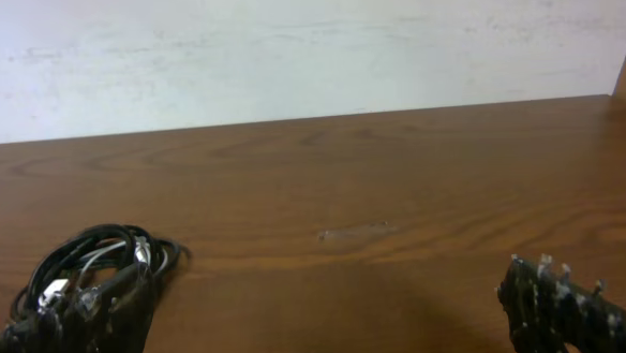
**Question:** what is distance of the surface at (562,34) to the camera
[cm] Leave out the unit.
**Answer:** 56.4

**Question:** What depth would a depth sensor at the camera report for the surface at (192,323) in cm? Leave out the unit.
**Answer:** 29.1

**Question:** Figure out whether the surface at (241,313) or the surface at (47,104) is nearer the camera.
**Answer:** surface at (241,313)

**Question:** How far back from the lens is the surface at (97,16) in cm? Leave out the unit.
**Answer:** 53.7

